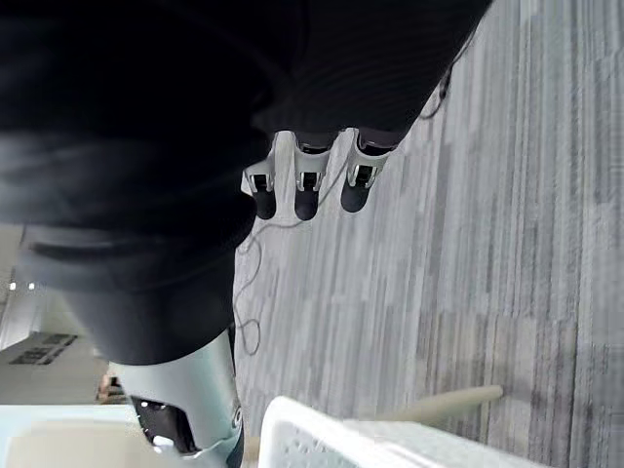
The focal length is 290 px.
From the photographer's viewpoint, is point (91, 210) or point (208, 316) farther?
point (208, 316)

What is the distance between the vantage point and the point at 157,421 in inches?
2.67

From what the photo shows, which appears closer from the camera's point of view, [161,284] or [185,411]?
[161,284]

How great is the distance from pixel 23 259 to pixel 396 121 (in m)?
0.066

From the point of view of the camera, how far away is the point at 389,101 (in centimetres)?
5.4

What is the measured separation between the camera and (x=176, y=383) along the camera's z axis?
0.205ft

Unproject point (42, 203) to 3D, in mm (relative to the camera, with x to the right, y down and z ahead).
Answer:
(-32, -5, 36)

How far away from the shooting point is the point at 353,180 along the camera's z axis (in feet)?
0.412

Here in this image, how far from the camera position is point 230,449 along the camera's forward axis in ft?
0.247

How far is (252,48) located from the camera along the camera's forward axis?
1.42 inches

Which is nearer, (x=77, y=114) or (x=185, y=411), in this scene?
(x=77, y=114)

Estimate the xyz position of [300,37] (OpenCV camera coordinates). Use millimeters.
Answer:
(0, -27, 39)

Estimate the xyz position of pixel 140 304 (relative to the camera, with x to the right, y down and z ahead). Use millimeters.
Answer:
(-26, 9, 47)

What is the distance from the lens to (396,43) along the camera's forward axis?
42 mm

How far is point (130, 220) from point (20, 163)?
0.012 metres

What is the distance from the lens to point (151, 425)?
69 millimetres

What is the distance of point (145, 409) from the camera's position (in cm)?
6.6

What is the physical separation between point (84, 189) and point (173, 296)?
0.021 m

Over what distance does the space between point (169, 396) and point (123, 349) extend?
0.058 feet
